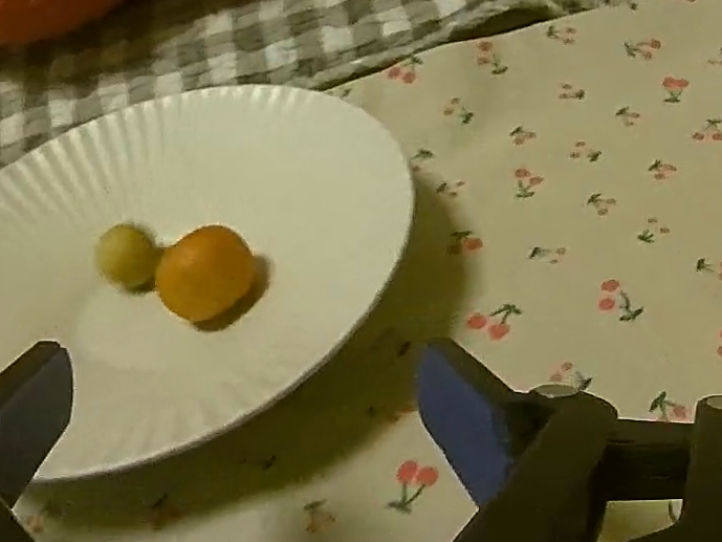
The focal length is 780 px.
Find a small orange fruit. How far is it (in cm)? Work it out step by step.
Position in the image: (206, 273)
Opposite edges: (164, 303), (246, 244)
Size in the image = sqrt((246 - 164)^2 + (303 - 244)^2) = 101 px
Actual size: about 3.6 cm
Depth = focal length * actual size / size in the image = 780 * 3.6 / 101 = 27.8 cm
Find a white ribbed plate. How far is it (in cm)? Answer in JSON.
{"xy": [300, 173], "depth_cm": 31.2}
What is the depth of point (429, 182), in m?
0.322
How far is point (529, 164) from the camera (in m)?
0.311
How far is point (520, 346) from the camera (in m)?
0.236
